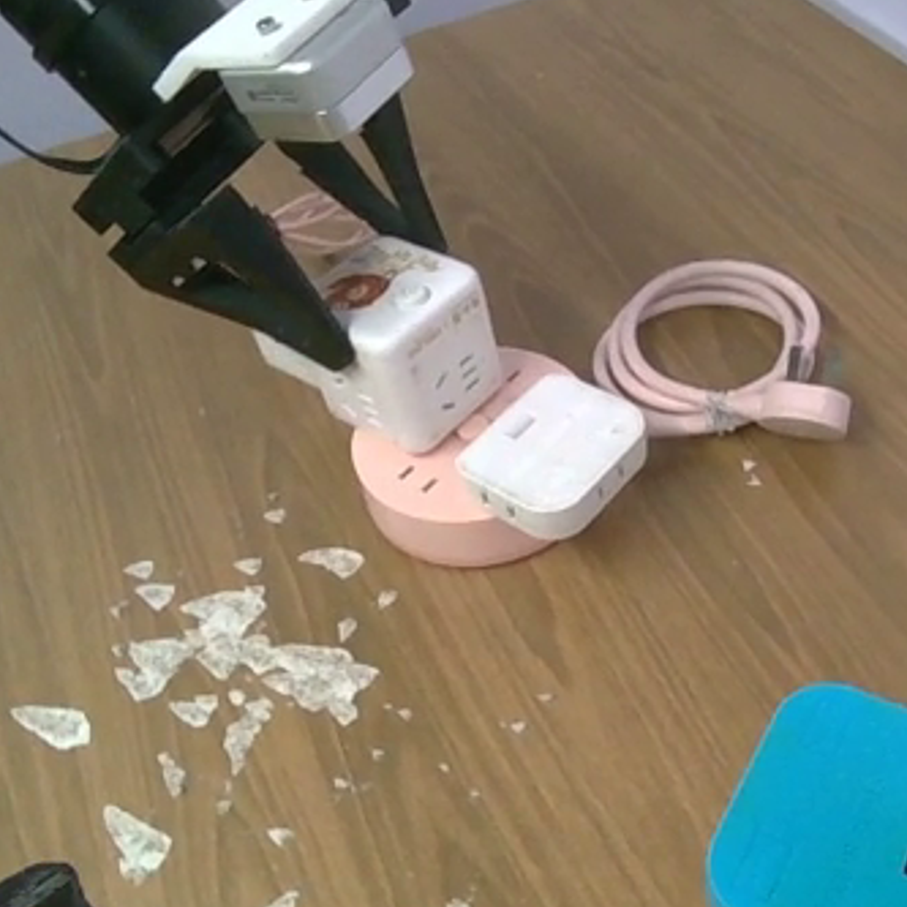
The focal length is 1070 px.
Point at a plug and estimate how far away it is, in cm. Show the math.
Pixel: (557, 456)
Endpoints: (495, 517), (615, 398)
Size in pixels = sqrt((615 - 495)**2 + (517 - 398)**2) = 169 px
Actual size ~ 6.6 cm
Depth = focal length * actual size / size in pixels = 1070 * 6.6 / 169 = 41.8 cm
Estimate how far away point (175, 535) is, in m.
0.451
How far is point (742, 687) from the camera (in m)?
0.383
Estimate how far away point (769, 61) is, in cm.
65.8
